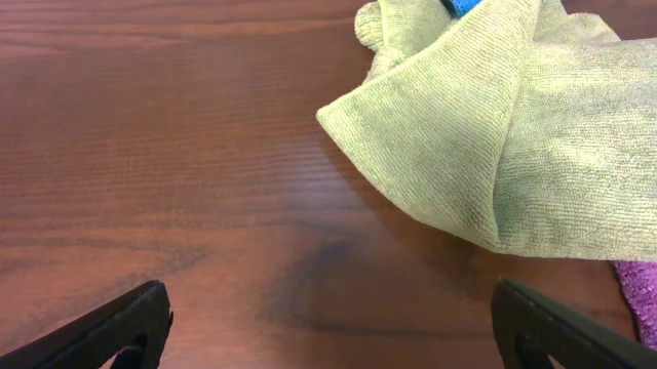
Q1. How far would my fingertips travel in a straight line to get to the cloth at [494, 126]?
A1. 5 inches.

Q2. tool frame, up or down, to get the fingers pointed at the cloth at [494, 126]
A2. Up.

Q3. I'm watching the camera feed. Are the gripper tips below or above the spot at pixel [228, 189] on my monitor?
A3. Below.

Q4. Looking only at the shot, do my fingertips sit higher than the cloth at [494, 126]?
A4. No.

